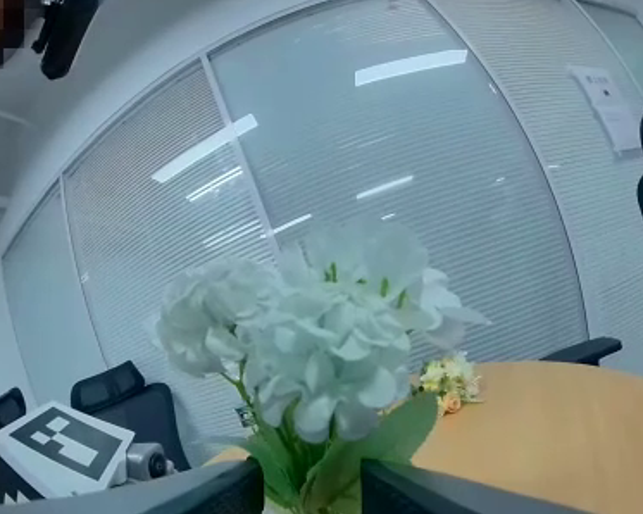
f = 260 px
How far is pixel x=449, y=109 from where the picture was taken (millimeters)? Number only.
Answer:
963
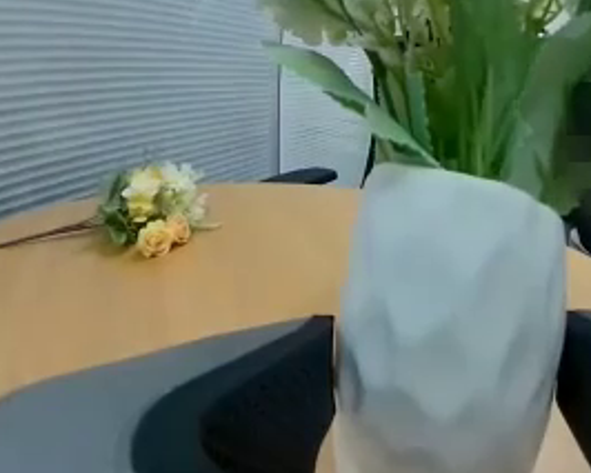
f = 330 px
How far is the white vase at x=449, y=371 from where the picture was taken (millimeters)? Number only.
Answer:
65
